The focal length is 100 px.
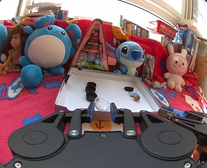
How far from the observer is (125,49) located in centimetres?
39.8

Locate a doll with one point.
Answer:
(13, 49)

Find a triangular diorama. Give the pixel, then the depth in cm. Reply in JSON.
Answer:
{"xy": [91, 47], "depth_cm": 38.5}

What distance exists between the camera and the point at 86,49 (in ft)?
1.27

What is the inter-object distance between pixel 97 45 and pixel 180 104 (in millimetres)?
495

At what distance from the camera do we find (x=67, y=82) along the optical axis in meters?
0.30

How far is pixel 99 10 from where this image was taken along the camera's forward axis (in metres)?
0.56

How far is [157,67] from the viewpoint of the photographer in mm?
562

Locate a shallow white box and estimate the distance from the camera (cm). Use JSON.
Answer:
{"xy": [146, 89], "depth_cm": 35.8}

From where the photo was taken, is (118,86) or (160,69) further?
(160,69)

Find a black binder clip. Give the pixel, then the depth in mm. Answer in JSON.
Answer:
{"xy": [129, 88], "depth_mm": 370}

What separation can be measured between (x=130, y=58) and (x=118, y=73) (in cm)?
8.4

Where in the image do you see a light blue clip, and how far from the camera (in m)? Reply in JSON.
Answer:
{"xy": [134, 93], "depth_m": 0.347}

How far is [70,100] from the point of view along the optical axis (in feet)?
0.84

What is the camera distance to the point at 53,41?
0.29 meters

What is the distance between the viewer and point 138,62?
0.42 meters

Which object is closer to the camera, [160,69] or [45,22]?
[45,22]

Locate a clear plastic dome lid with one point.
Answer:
[102, 105]

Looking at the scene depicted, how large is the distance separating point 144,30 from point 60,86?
1.939 ft

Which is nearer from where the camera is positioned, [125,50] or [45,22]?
[45,22]

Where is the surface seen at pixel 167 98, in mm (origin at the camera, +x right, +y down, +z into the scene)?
(306, 82, 382)

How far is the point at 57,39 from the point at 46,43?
45mm

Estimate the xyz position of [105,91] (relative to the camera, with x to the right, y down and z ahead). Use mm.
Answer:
(9, 33, 340)
